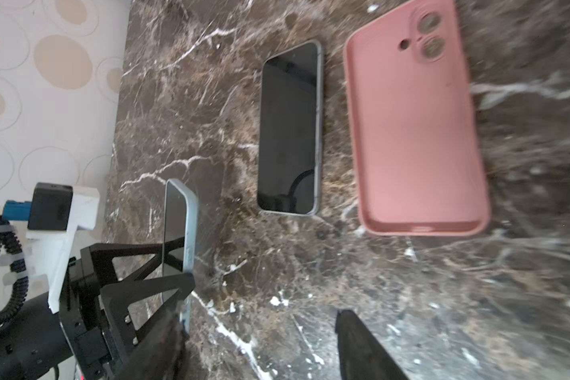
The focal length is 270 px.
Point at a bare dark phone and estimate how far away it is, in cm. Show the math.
Pixel: (289, 129)
Opposite edges: (288, 215), (293, 47)
Apparent size = sqrt((293 - 288)^2 + (215 - 47)^2) = 168 px
True size: about 14.7 cm
Distance from the camera = focal length * true size / apparent size = 270 * 14.7 / 168 = 23.6 cm
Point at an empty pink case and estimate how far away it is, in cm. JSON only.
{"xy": [416, 121], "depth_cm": 18.3}
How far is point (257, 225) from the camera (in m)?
0.278
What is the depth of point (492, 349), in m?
0.149
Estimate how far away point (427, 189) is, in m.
0.175
